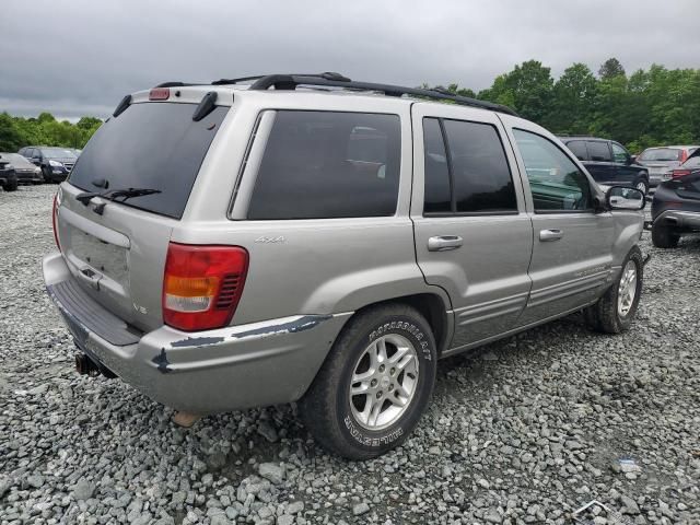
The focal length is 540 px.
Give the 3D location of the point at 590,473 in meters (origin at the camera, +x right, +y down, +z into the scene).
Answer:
(1.19, 1.04, 2.66)

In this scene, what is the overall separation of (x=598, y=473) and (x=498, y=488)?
54cm

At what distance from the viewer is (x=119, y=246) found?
7.58 ft

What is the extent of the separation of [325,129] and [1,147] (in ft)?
122

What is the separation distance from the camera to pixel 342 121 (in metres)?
2.54

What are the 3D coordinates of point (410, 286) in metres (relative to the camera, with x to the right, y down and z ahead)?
(0.29, 0.11, 2.60)

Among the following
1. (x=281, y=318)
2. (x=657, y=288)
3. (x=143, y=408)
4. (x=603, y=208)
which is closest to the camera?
(x=281, y=318)

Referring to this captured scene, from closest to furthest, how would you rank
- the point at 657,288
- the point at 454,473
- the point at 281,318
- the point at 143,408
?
the point at 281,318 < the point at 454,473 < the point at 143,408 < the point at 657,288

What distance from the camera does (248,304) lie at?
212 centimetres

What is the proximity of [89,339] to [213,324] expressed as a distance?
74 centimetres

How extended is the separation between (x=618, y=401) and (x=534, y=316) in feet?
2.35

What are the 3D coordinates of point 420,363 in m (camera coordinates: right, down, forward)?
(0.37, 0.53, 2.82)

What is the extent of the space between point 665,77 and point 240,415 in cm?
7283

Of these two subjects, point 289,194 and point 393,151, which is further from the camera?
point 393,151

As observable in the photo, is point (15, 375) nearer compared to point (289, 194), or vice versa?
point (289, 194)

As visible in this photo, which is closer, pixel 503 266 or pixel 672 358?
pixel 503 266

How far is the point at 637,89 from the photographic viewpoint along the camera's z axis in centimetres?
6519

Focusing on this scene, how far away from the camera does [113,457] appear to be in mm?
2682

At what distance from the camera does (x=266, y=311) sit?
2162 millimetres

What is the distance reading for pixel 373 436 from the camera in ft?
8.73

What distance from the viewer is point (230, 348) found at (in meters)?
2.10

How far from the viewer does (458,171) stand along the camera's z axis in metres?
2.95

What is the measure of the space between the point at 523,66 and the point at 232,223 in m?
82.7
